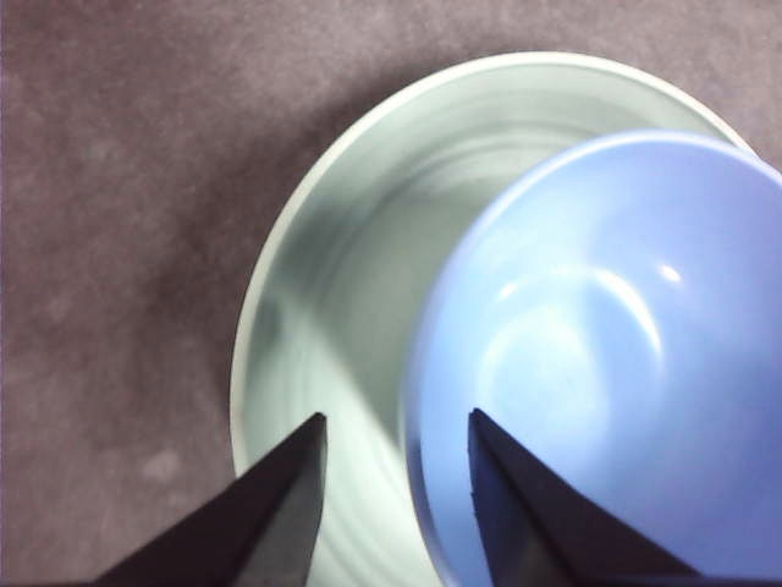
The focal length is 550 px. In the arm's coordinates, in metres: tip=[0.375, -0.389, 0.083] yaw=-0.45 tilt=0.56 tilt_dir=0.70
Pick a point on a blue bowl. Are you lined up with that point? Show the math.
Blue bowl: pixel (611, 368)
Where the gripper would land: (404, 427)
Error right in the image ~ 0.080 m
Error up in the image ~ 0.014 m
Image right, in the arm's axes = (cos(yaw), sin(yaw)) = (cos(-0.45), sin(-0.45)) = (0.900, -0.435)
Image up, in the arm's axes = (-sin(yaw), cos(yaw)) = (0.435, 0.900)
Move = error right * image right + error up * image up = 0.080 * (0.900, -0.435) + 0.014 * (0.435, 0.900) = (0.078, -0.022) m
Goal = tip + move = (0.375, -0.389) + (0.078, -0.022) = (0.453, -0.411) m
Length of the move = sqrt(0.078**2 + (-0.022)**2) = 0.081 m
Lined up (within 0.02 m)? 0.081 >= 0.02, so no
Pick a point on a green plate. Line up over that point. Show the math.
Green plate: pixel (343, 281)
Where the gripper would land: (404, 427)
Error right in the image ~ -0.008 m
Error up in the image ~ 0.039 m
Image right, in the arm's axes = (cos(yaw), sin(yaw)) = (cos(-0.45), sin(-0.45)) = (0.900, -0.435)
Image up, in the arm's axes = (-sin(yaw), cos(yaw)) = (0.435, 0.900)
Move = error right * image right + error up * image up = -0.008 * (0.900, -0.435) + 0.039 * (0.435, 0.900) = (0.010, 0.039) m
Goal = tip + move = (0.375, -0.389) + (0.010, 0.039) = (0.385, -0.350) m
Length of the move = sqrt(0.010**2 + 0.039**2) = 0.040 m
Lined up already (within 0.02 m)? 0.040 >= 0.02, so no
